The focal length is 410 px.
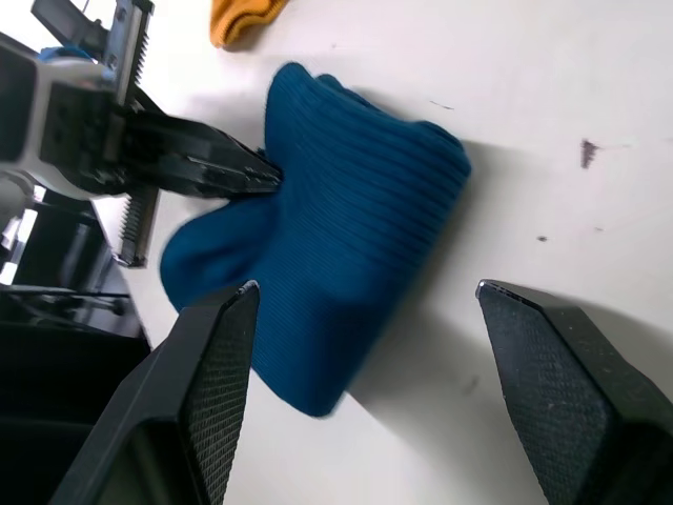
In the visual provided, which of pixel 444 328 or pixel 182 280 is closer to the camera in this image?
pixel 444 328

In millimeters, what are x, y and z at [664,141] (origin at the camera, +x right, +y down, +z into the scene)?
(68, -23, 84)

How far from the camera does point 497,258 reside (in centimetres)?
10.2

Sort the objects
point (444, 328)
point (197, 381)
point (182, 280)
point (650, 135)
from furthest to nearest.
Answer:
point (182, 280) → point (444, 328) → point (650, 135) → point (197, 381)

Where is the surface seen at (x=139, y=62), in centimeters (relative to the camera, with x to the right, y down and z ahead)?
(-8.4, -8.0, 17.2)

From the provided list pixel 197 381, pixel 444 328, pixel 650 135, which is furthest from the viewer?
pixel 444 328

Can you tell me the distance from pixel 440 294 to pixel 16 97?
16.1 centimetres

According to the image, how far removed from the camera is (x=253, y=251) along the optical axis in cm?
15.0

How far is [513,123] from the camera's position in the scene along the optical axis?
0.356 feet

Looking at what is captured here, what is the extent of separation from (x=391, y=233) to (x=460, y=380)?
0.04 metres

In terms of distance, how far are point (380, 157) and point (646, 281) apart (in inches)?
2.52

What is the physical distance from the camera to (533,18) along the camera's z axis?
112mm

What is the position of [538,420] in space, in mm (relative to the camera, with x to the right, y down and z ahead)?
(38, 32, 77)

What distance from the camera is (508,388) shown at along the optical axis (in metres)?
0.09

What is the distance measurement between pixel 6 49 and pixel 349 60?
120 millimetres

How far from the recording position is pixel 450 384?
104 mm

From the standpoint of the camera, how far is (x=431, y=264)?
0.12 metres

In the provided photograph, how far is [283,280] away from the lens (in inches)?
5.10

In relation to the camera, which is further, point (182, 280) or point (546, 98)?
point (182, 280)

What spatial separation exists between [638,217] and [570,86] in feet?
0.12

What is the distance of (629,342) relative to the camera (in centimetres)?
7.7

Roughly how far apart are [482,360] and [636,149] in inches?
2.28

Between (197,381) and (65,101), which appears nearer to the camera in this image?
(197,381)
